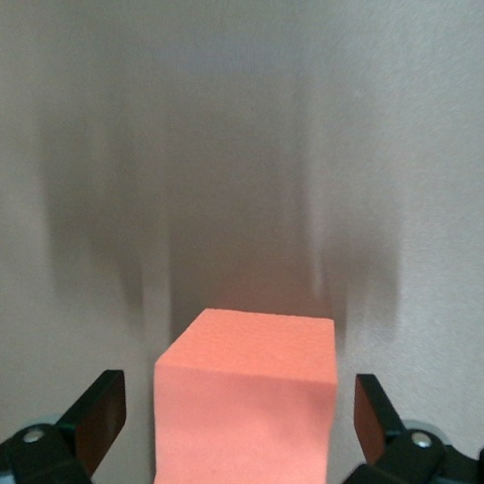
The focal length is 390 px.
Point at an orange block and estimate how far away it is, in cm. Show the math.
Location: (245, 382)
Edges: (154, 396), (335, 396)
Size in the image = 335 - 154 = 181 px
Physical size ≈ 5.6 cm
Depth = focal length * physical size / size in the image = 390 * 5.6 / 181 = 12.1 cm
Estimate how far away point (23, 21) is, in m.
0.174
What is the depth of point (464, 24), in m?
0.150
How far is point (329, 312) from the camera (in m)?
0.174
